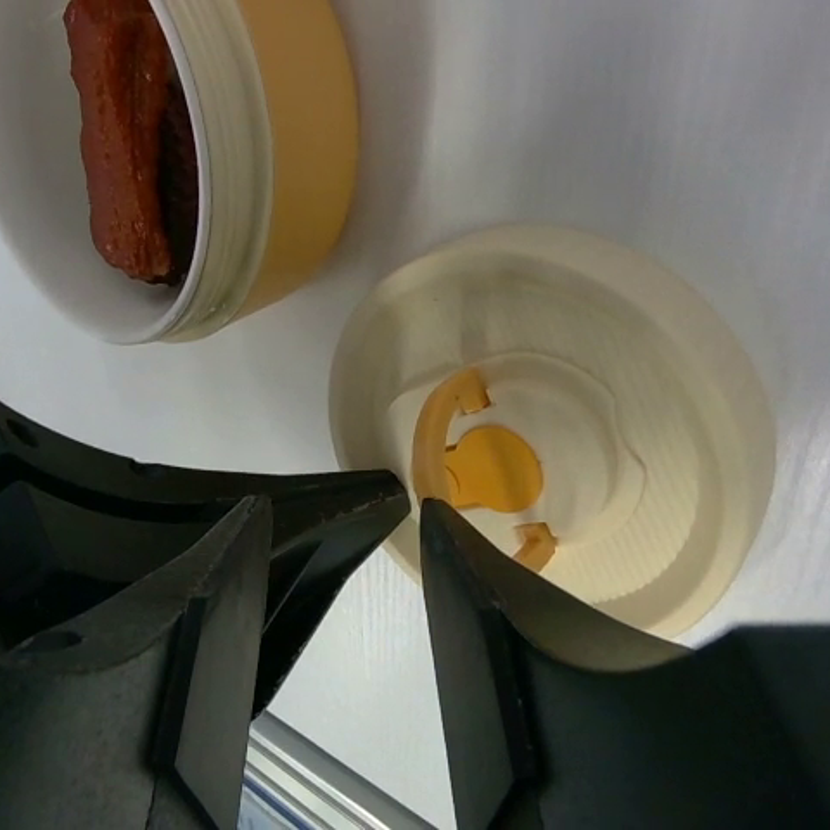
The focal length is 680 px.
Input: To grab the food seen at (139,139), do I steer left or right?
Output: left
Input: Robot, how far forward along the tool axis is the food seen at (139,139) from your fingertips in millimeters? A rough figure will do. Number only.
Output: 89
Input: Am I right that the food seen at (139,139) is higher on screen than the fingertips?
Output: yes
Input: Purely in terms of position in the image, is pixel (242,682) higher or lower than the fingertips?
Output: lower
